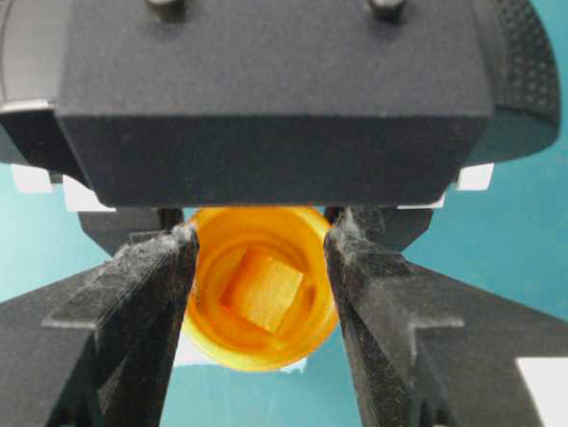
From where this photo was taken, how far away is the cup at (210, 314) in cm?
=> From the viewpoint of this photo, the cup at (210, 314) is 21.2 cm away.
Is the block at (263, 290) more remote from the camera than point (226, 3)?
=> yes
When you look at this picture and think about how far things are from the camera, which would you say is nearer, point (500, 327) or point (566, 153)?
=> Of point (500, 327) and point (566, 153), nearest the camera position is point (500, 327).
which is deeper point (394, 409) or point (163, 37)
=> As for point (394, 409) and point (163, 37), the farther away is point (394, 409).
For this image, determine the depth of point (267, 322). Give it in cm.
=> Looking through the camera, point (267, 322) is about 21.5 cm away.
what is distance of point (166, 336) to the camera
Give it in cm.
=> Looking through the camera, point (166, 336) is about 13.3 cm away.
